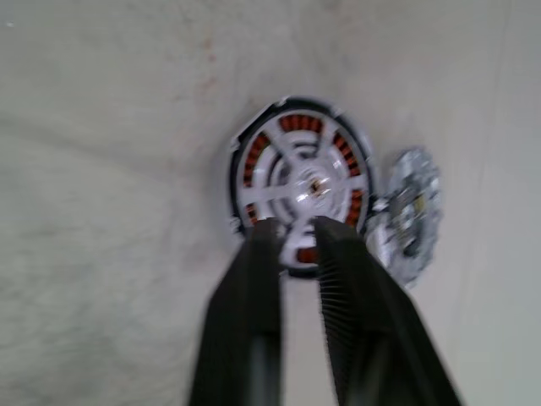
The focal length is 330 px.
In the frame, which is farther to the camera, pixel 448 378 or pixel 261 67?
pixel 261 67

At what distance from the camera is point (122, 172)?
141mm

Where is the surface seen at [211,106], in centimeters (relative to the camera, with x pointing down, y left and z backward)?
(-4.7, 2.6, -16.2)

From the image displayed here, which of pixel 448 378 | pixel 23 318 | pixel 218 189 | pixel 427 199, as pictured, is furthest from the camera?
pixel 427 199

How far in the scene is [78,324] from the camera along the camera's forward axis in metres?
0.133

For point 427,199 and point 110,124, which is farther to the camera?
point 427,199

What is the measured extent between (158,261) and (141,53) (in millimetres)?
92

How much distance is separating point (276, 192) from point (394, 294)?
10.5cm

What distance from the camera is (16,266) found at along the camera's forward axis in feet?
0.406

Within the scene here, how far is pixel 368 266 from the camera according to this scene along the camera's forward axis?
72mm

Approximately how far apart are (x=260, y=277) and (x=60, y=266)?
4.00 inches

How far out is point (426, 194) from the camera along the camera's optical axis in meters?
0.247

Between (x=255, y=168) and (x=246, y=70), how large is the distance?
52 mm

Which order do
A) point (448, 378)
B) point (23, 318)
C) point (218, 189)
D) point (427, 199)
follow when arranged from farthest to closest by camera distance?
point (427, 199) → point (218, 189) → point (23, 318) → point (448, 378)

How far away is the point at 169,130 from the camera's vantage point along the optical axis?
0.151 m

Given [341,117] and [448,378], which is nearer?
[448,378]

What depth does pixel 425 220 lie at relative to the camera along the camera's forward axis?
245 mm

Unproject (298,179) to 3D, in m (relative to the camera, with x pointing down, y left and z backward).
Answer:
(-0.012, -0.017, -0.173)

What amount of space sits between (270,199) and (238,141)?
0.032 meters

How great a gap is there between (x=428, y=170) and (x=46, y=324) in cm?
25.0

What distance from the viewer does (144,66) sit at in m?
0.147

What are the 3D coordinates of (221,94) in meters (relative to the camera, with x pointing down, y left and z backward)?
(-0.054, 0.022, -0.164)

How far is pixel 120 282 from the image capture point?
0.461 feet
